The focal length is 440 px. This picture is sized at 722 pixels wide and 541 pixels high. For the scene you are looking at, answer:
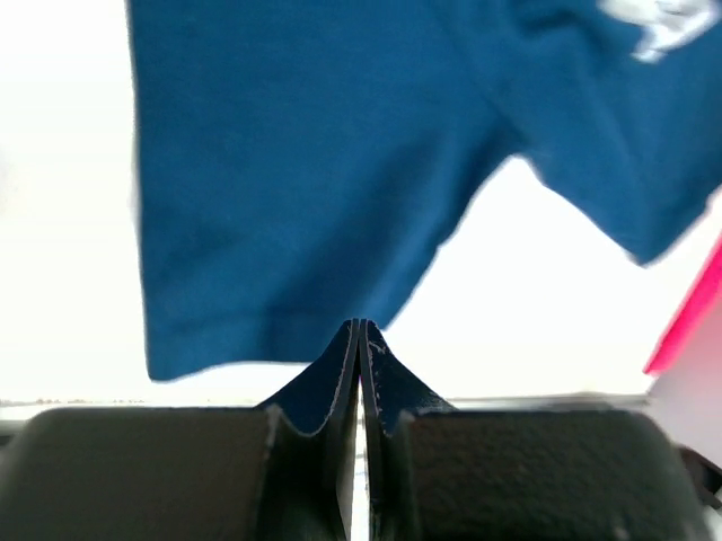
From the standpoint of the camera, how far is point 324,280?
210mm

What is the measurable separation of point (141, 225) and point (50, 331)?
1.92 inches

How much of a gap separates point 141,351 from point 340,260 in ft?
0.305

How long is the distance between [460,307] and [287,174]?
0.160 metres

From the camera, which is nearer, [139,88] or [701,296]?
[139,88]

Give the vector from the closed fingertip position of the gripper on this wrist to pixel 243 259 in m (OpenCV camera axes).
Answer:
(-0.048, -0.024, 0.032)

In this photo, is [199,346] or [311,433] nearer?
[311,433]

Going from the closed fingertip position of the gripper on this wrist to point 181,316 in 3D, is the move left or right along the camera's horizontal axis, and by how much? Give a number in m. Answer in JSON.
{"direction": "left", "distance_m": 0.071}

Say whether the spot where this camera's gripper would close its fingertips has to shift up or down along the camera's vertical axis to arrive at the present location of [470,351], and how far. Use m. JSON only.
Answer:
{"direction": "down", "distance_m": 0.036}

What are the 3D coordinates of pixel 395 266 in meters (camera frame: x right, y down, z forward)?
(0.017, -0.006, 0.232)

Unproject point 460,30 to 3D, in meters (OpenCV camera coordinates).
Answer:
(0.042, -0.107, 0.190)

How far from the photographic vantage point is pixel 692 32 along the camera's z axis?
0.283 meters

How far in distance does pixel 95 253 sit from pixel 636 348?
0.591m

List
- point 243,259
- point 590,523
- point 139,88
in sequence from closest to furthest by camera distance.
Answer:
1. point 590,523
2. point 139,88
3. point 243,259

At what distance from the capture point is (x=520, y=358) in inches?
14.67

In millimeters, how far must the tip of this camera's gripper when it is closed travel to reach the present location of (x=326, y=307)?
71

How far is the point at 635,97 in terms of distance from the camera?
30.1cm

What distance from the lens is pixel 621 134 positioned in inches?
12.00

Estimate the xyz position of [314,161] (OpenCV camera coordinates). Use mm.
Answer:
(-20, -47, 180)

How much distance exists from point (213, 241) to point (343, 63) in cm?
8.4

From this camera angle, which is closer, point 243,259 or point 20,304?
point 20,304

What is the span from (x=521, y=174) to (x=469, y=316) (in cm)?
9.8

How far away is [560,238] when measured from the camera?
12.75 inches

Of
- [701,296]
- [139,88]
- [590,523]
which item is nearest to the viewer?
[590,523]

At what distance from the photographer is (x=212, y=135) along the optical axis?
153 mm

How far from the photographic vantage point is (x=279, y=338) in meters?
0.211

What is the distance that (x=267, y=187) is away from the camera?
0.569 ft
